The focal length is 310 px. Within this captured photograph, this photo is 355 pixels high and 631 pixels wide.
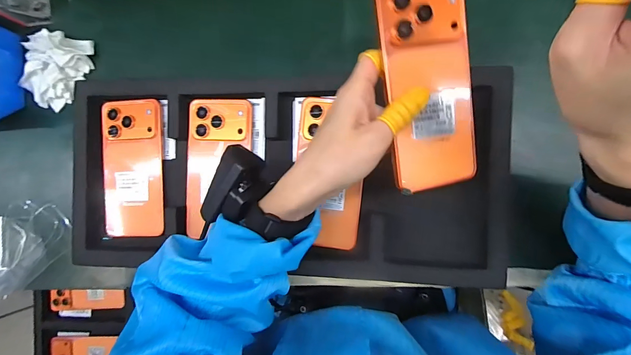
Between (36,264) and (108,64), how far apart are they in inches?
10.86

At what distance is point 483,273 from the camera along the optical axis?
1.019ft

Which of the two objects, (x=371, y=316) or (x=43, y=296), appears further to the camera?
(x=43, y=296)

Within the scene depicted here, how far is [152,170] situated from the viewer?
0.37 m

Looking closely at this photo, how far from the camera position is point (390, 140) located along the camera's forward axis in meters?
0.23

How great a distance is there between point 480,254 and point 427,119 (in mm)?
154

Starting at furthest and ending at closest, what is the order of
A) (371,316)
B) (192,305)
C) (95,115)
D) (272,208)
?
(95,115) → (371,316) → (192,305) → (272,208)

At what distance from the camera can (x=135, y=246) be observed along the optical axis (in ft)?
1.25

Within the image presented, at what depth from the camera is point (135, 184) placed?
0.37m

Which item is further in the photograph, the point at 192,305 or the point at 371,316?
the point at 371,316

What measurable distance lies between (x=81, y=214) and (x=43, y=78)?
181mm

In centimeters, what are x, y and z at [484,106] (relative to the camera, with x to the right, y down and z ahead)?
(16.9, -7.1, 31.1)

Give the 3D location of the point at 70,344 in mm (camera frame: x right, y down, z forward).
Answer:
(-463, 317, 589)

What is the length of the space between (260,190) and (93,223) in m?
0.25

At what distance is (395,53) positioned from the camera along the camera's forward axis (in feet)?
0.79

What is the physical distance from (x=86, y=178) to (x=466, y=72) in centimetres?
42.2

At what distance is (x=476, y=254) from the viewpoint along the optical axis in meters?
0.31

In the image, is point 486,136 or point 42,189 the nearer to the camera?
point 486,136

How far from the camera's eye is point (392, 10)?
23.4cm

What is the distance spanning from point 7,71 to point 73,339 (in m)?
0.49

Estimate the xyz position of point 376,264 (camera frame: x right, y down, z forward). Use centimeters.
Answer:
(6.3, 9.0, 32.2)

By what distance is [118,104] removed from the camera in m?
0.38

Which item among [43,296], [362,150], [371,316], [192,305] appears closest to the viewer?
[362,150]
